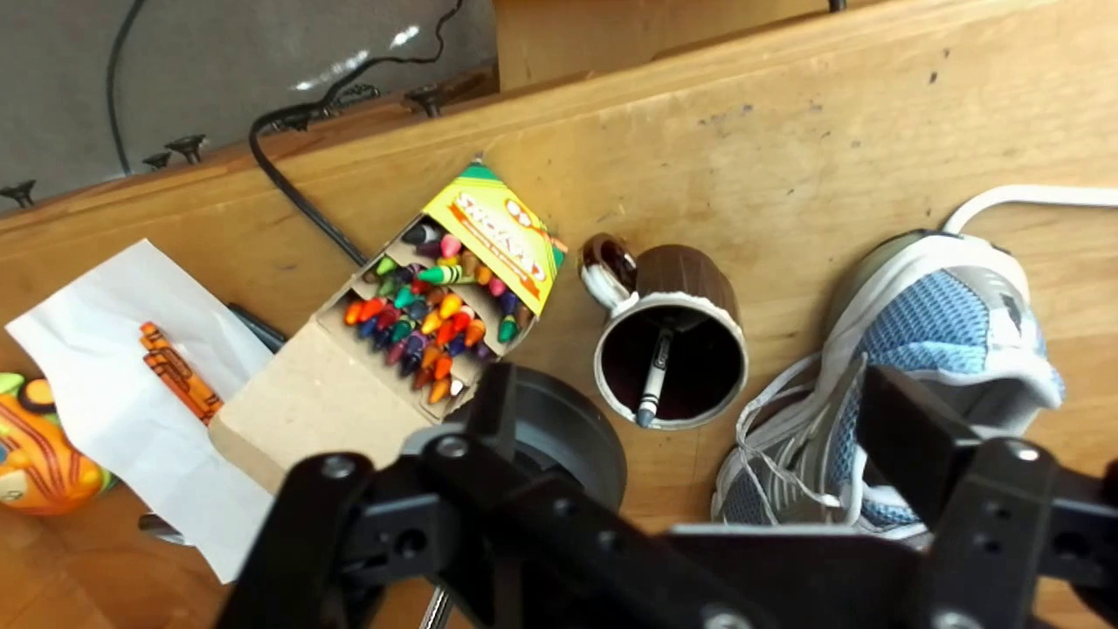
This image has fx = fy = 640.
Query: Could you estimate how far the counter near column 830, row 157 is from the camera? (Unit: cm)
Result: 33.2 cm
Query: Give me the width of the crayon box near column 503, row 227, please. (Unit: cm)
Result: 7.6 cm
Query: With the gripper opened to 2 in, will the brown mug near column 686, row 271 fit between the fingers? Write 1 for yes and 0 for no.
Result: 0
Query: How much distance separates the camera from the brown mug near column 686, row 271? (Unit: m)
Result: 0.319 m
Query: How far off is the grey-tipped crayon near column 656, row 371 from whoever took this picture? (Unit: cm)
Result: 32.0 cm
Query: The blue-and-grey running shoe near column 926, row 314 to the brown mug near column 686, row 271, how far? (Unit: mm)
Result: 109 mm
